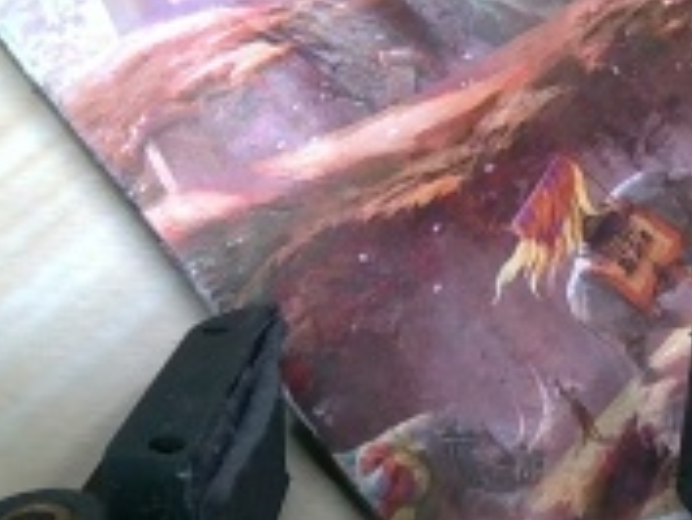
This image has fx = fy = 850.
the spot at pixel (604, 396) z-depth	0.113 m
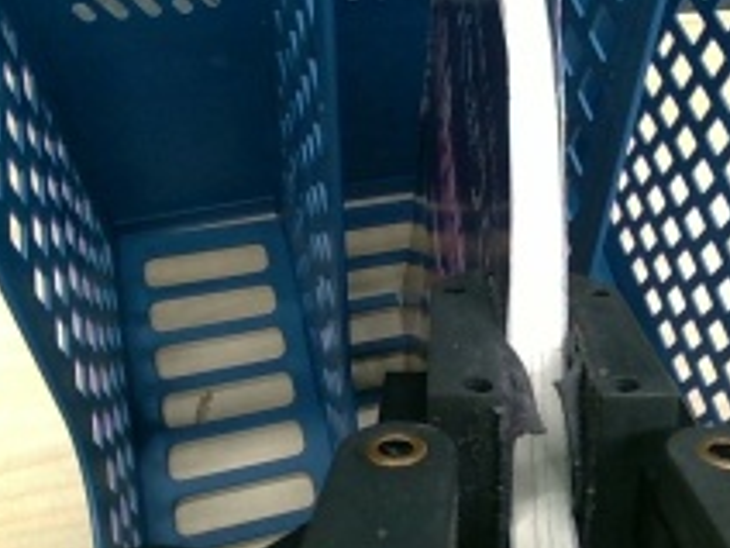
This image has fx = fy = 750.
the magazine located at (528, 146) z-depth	0.093 m
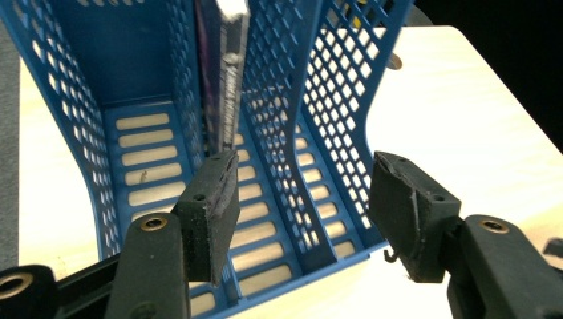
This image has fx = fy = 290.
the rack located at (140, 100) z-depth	0.351 m
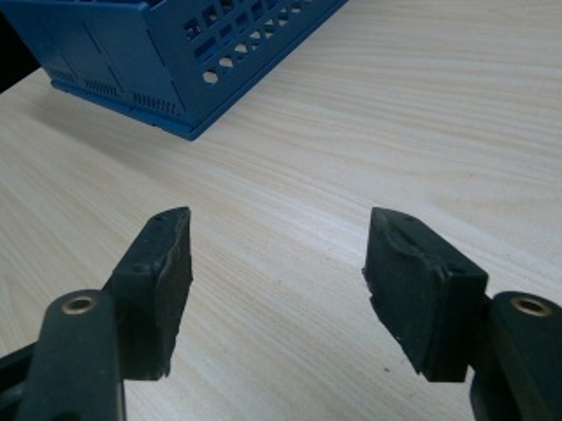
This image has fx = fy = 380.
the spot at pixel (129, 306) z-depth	0.069 m
